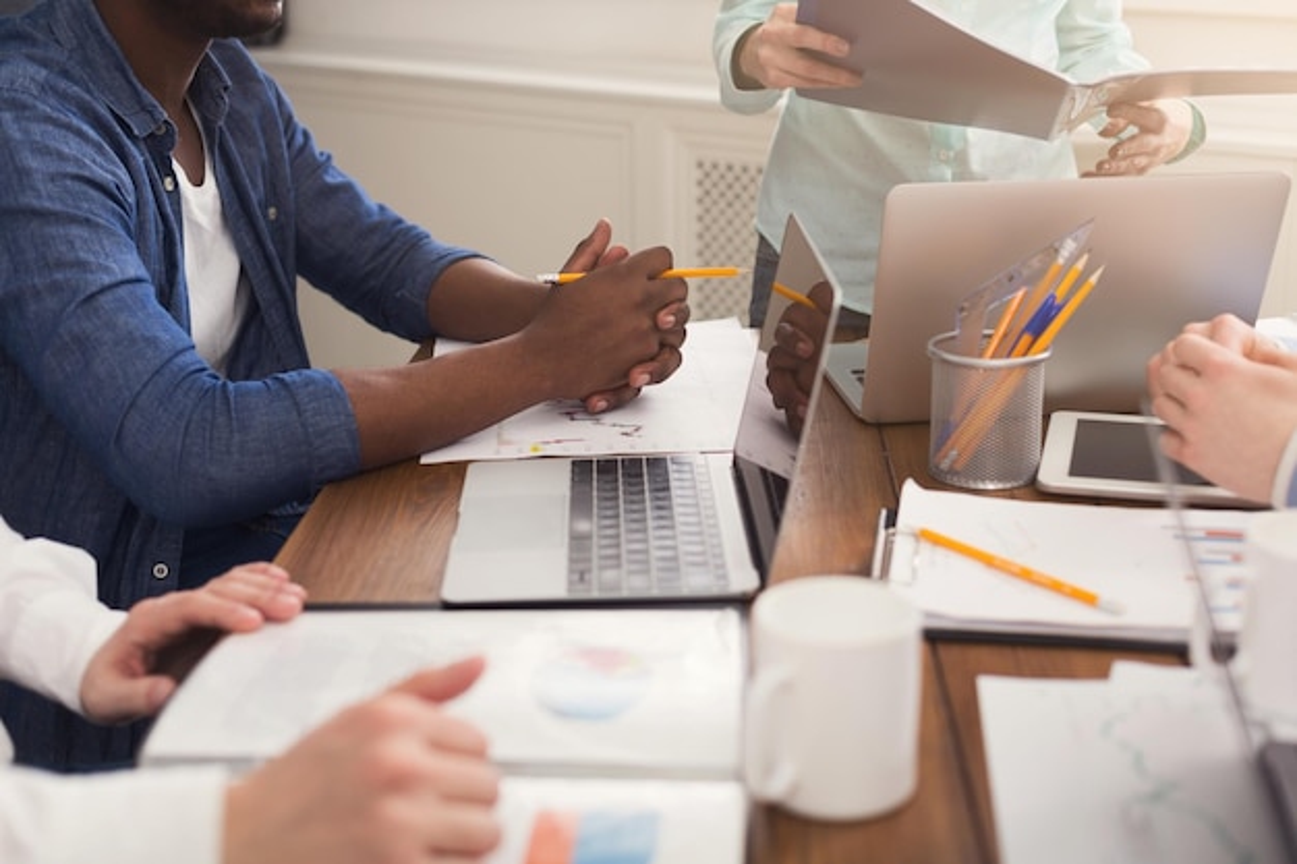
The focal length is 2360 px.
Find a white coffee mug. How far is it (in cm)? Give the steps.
Location: (833, 697)
Edge pixels: (831, 819), (836, 577)
Apparent size = √((836 − 831)² + (819 − 577)²) = 242 px
Physical size ≈ 11.3 cm
Depth = focal length × physical size / apparent size = 2360 × 11.3 / 242 = 110.2 cm
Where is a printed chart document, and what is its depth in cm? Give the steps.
Location: (1065, 556)
Edge pixels: (891, 556), (1244, 577)
Apparent size = √((1244 − 891)² + (577 − 556)²) = 354 px
Physical size ≈ 19.9 cm
Depth = focal length × physical size / apparent size = 2360 × 19.9 / 354 = 132.7 cm
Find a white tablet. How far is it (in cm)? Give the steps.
Location: (1115, 461)
Edge pixels: (1045, 442), (1256, 504)
Apparent size = √((1256 − 1045)² + (504 − 442)²) = 220 px
Physical size ≈ 14.0 cm
Depth = focal length × physical size / apparent size = 2360 × 14.0 / 220 = 150.2 cm
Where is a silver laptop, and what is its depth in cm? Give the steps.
Location: (1123, 313)
Edge pixels: (833, 347), (1281, 222)
Apparent size = √((1281 − 833)² + (347 − 222)²) = 465 px
Physical size ≈ 30.1 cm
Depth = focal length × physical size / apparent size = 2360 × 30.1 / 465 = 152.8 cm
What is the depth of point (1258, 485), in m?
1.369
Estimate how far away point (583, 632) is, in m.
1.250
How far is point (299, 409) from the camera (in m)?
1.512
